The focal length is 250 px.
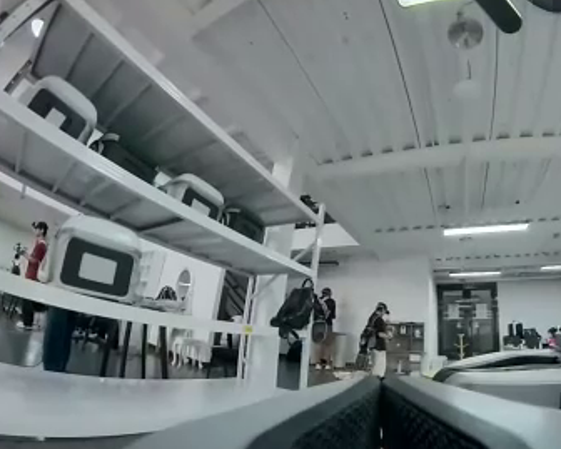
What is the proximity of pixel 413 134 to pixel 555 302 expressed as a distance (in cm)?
643.8

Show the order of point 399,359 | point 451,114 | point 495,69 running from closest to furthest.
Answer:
1. point 495,69
2. point 451,114
3. point 399,359

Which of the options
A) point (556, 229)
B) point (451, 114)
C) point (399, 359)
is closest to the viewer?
point (451, 114)

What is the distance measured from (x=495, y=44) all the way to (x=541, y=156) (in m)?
1.451

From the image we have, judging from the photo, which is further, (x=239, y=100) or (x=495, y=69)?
(x=239, y=100)

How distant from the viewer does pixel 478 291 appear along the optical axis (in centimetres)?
509.7

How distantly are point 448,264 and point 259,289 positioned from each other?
17.026 feet

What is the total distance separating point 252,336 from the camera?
225.6 centimetres

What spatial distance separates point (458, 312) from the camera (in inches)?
205.20

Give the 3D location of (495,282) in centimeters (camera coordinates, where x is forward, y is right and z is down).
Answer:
(490.6, 560.3, 150.5)

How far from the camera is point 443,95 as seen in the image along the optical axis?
6.252ft

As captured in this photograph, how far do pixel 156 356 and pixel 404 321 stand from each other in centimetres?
536.0

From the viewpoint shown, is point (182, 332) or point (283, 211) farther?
point (182, 332)

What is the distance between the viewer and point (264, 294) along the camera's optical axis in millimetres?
2352

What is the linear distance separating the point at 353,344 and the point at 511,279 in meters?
4.722

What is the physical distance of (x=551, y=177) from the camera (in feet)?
6.747

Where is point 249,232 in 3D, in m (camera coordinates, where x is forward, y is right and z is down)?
(1.755, -0.206, 0.054)

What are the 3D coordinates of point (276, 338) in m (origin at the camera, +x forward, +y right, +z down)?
(2.302, -0.085, 1.058)

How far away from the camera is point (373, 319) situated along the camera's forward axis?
15.848 feet

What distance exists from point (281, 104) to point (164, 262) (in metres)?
4.942

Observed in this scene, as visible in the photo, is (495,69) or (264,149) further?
(264,149)

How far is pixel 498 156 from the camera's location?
202.6cm

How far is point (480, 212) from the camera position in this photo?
10.968 feet
